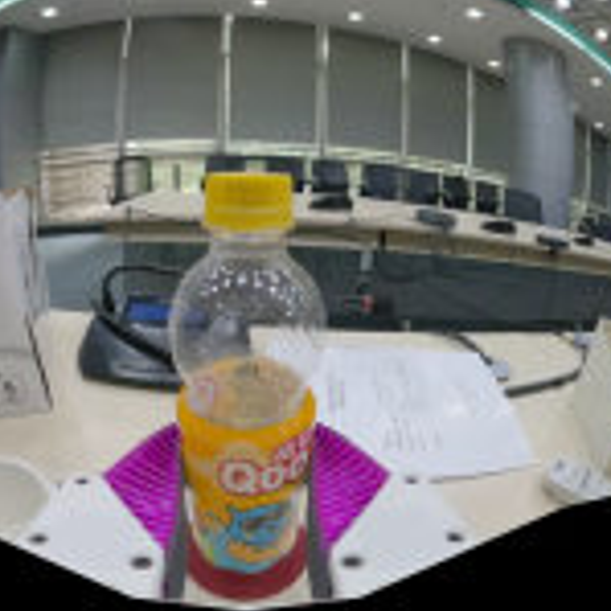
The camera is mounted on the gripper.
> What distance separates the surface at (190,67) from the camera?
About 12.4 ft.
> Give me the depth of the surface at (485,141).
About 17.5 ft.
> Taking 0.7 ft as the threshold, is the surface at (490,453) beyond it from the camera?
Yep.
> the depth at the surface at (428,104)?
About 15.9 ft.
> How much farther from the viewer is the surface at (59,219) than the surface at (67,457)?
About 12.5 ft.
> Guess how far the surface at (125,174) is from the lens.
About 12.9 ft.
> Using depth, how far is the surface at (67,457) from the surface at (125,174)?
About 15.1 ft.
